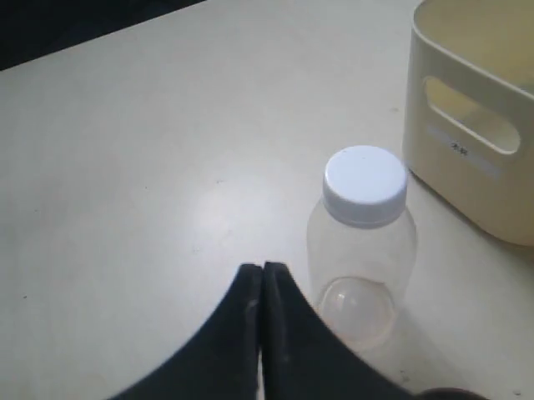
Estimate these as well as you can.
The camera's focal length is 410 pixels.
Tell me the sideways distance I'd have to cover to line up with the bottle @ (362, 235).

4.8 centimeters to the right

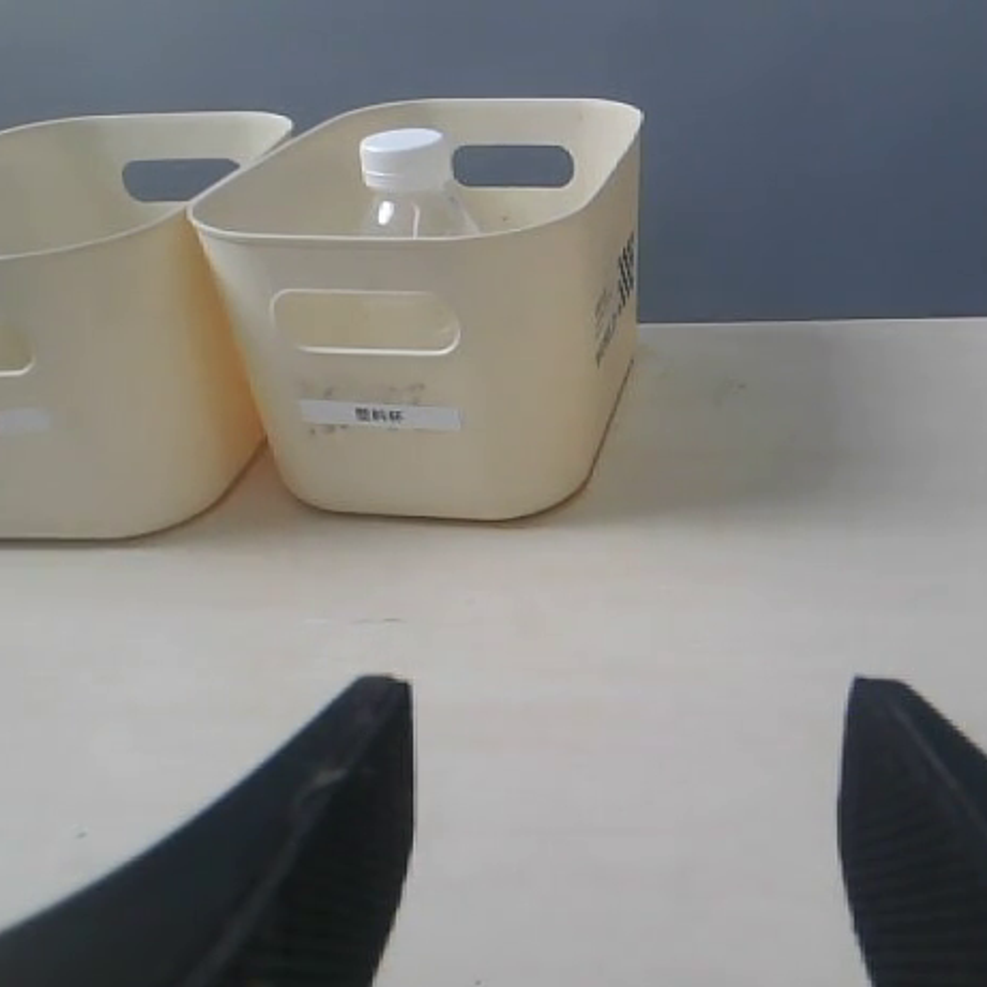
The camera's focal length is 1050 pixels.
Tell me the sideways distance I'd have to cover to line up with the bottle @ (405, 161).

9.9 centimeters to the left

